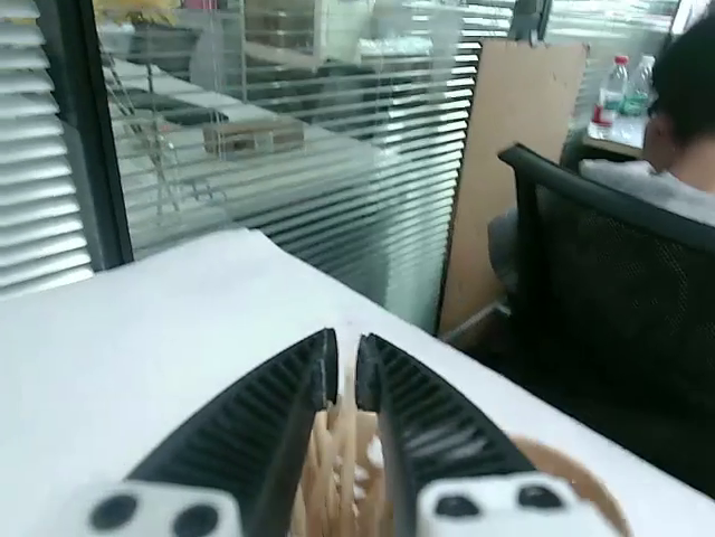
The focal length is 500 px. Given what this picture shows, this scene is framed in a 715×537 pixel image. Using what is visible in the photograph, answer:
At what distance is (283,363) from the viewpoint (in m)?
0.115

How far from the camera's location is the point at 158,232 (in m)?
0.677

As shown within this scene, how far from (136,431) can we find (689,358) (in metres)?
0.532

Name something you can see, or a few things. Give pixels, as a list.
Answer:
- paper cup [559, 461]

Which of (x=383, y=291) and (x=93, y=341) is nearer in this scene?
(x=93, y=341)

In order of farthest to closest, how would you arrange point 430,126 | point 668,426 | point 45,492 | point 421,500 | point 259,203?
1. point 430,126
2. point 259,203
3. point 668,426
4. point 45,492
5. point 421,500

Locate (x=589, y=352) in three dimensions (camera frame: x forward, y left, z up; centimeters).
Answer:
(61.8, -27.0, -10.2)

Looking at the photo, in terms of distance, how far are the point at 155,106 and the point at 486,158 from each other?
68.3cm

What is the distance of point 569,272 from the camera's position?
587mm

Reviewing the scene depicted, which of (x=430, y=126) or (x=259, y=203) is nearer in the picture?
(x=259, y=203)

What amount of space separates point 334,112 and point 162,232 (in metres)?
0.330

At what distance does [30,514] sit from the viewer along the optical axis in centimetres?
33.6

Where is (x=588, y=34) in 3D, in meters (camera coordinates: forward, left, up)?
(1.220, -0.530, 0.566)

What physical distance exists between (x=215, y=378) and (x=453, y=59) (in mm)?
754

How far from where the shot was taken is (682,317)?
0.504 metres

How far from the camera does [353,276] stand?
995mm

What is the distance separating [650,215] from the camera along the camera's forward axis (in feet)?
1.517

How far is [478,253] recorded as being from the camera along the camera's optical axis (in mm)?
1195
